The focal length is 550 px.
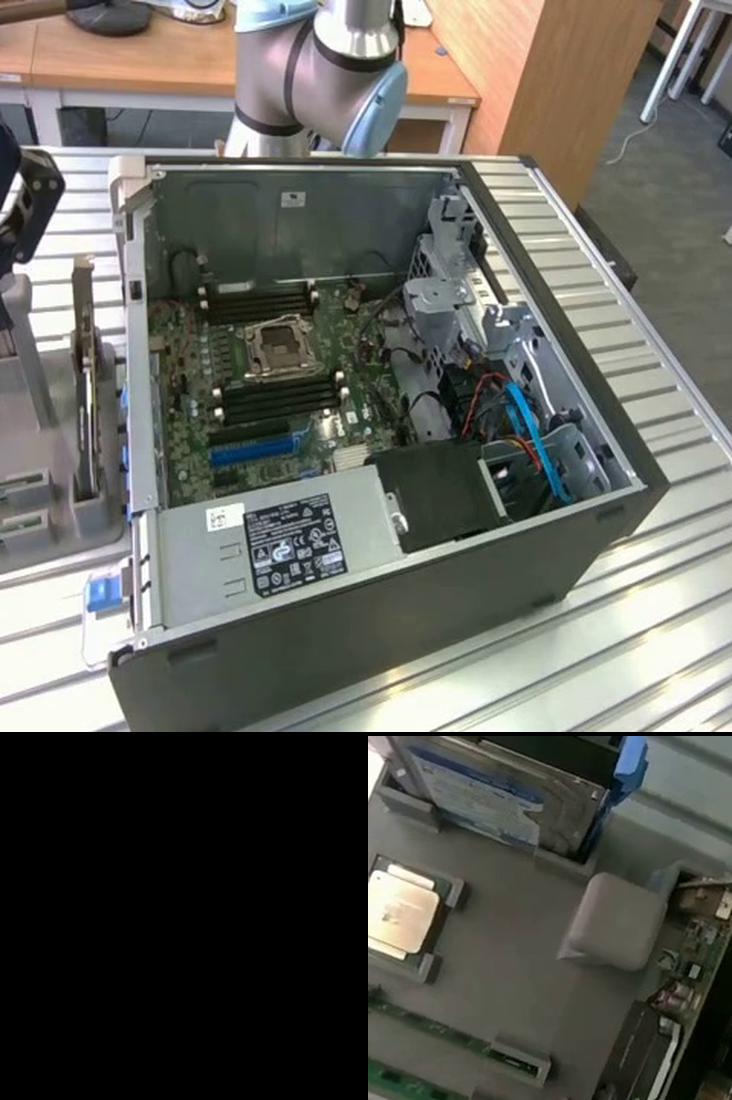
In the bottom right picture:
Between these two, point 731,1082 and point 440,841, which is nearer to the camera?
point 731,1082

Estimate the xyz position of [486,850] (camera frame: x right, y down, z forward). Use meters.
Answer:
(-0.038, -0.041, 0.334)

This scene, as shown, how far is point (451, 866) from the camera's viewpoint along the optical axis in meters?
0.33

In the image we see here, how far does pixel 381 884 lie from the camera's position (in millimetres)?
316

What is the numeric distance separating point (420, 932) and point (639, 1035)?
13.5 cm

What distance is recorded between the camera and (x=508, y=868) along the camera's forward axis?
33.4cm

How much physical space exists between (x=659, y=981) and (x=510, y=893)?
10.2 centimetres

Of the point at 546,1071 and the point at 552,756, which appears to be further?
the point at 546,1071

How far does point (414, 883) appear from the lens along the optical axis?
12.54 inches

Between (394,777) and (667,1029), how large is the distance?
18.4 centimetres

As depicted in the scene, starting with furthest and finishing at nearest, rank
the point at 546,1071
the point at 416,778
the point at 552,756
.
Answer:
the point at 546,1071 → the point at 416,778 → the point at 552,756

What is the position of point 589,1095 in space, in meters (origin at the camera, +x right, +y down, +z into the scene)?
(0.024, 0.106, 0.324)

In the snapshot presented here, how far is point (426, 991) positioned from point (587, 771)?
186 millimetres

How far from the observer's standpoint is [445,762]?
0.726 feet

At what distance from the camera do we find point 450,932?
32.9cm

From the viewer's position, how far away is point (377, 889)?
316 millimetres

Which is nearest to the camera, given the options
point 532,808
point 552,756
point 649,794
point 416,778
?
point 552,756

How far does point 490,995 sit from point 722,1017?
0.452ft

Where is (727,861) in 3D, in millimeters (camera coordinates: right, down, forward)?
(110, -35, 347)

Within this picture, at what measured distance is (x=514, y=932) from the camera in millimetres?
331

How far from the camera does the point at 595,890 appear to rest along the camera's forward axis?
19.8cm

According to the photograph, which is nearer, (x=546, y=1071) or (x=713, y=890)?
(x=713, y=890)

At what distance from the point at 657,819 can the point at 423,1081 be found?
214 millimetres
